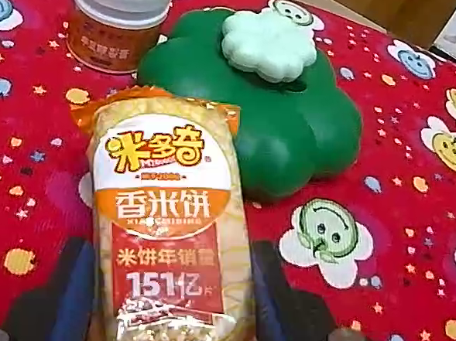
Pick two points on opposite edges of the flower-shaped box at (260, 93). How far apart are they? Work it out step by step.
True span ≈ 9.4 cm
Opposite edges: (185, 14), (337, 174)
Span in pixels = sqrt((337 - 185)^2 + (174 - 14)^2) = 221 px
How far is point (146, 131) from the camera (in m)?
0.125
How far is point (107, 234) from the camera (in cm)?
10.9
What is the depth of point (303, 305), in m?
0.091
